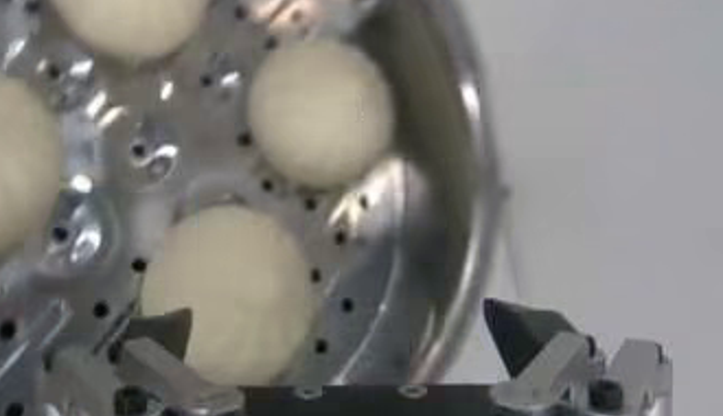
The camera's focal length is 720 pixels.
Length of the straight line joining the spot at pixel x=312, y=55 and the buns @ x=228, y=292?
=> Roughly 118 mm.
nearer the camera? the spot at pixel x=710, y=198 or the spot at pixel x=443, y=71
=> The spot at pixel x=443, y=71.
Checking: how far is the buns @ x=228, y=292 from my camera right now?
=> Roughly 267 mm.
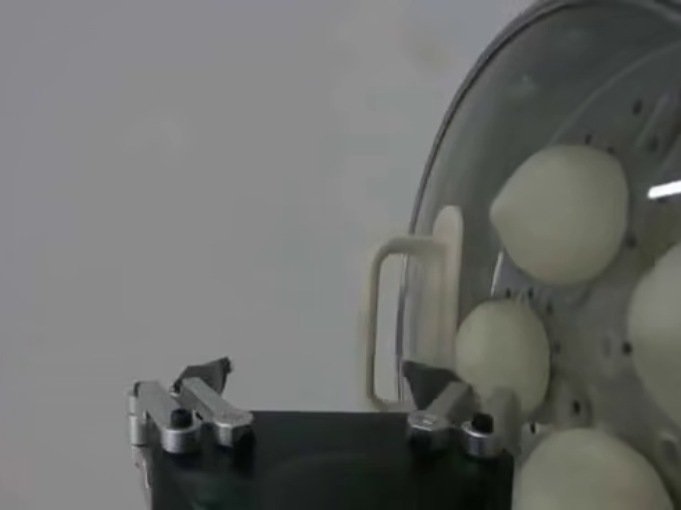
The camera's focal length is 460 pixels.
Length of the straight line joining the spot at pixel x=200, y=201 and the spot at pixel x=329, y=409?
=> Roughly 289 mm.
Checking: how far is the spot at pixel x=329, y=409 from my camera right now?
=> Roughly 539 mm.
